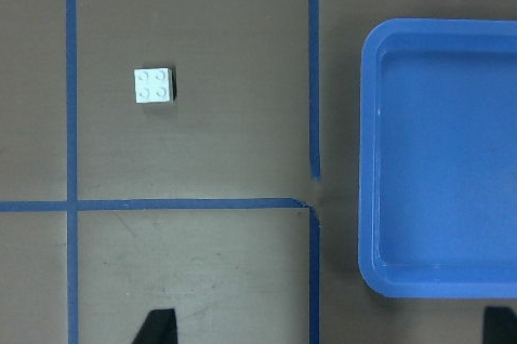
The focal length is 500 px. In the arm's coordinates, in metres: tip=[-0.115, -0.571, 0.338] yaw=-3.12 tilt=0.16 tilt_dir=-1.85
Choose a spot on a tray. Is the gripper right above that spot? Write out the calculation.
Tray: at (499, 126)
Going straight down, the gripper lands at: (293, 204)
Error right in the image: about 0.210 m
Error up in the image: about 0.074 m
Image right, in the arm's axes = (cos(yaw), sin(yaw)) = (cos(-3.12), sin(-3.12)) = (-1.000, -0.022)
Image up, in the arm's axes = (-sin(yaw), cos(yaw)) = (0.022, -1.000)
Move = error right * image right + error up * image up = 0.210 * (-1.000, -0.022) + 0.074 * (0.022, -1.000) = (-0.208, -0.079) m
New position = tip + move = (-0.115, -0.571) + (-0.208, -0.079) = (-0.323, -0.650) m
Distance to move = sqrt((-0.208)^2 + (-0.079)^2) = 0.222 m
Lined up (within 0.02 m)? 0.222 >= 0.02, so no
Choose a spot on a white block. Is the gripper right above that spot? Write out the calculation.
White block: at (153, 82)
Going straight down, the gripper lands at: (293, 204)
Error right in the image: about -0.134 m
Error up in the image: about 0.123 m
Image right, in the arm's axes = (cos(yaw), sin(yaw)) = (cos(-3.12), sin(-3.12)) = (-1.000, -0.022)
Image up, in the arm's axes = (-sin(yaw), cos(yaw)) = (0.022, -1.000)
Move = error right * image right + error up * image up = -0.134 * (-1.000, -0.022) + 0.123 * (0.022, -1.000) = (0.137, -0.120) m
New position = tip + move = (-0.115, -0.571) + (0.137, -0.120) = (0.022, -0.691) m
Distance to move = sqrt(0.137^2 + (-0.120)^2) = 0.182 m
Lined up (within 0.02 m)? 0.182 >= 0.02, so no
